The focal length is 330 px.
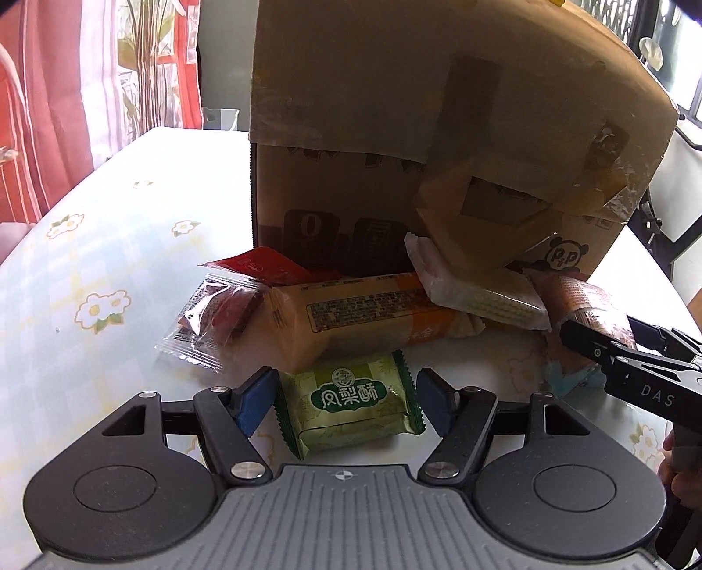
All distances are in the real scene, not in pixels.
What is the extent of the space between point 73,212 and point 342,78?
12.01 inches

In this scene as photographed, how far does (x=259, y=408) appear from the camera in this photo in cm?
11.5

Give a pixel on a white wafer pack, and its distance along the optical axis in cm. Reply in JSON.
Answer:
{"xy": [478, 294], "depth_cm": 17.5}

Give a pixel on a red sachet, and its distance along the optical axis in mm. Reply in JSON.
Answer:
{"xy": [259, 263], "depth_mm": 188}

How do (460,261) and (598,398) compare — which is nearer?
(460,261)

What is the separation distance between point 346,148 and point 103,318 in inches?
7.41

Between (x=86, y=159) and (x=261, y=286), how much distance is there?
0.386 metres

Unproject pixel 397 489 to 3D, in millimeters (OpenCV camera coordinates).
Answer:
(10, 37, 55)

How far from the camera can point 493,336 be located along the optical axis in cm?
21.8

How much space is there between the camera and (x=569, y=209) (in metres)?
0.172

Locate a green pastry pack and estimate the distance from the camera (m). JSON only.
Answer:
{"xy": [351, 404], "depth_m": 0.152}

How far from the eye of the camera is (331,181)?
181mm

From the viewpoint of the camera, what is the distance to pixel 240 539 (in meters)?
0.041

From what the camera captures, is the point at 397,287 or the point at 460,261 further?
the point at 397,287

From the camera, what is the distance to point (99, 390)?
0.144m

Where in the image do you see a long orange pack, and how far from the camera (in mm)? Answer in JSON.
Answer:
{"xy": [351, 316], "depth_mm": 176}

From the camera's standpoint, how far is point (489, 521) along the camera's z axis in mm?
44

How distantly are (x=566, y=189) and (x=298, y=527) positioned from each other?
22.9cm

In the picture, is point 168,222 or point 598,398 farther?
point 168,222

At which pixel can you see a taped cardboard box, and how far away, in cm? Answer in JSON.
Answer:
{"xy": [439, 145], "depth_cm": 16.0}

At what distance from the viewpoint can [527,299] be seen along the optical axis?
0.627 ft

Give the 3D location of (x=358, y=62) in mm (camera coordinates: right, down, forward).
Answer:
(7, -113, 129)

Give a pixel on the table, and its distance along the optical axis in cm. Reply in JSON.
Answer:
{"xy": [110, 263], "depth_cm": 21.0}
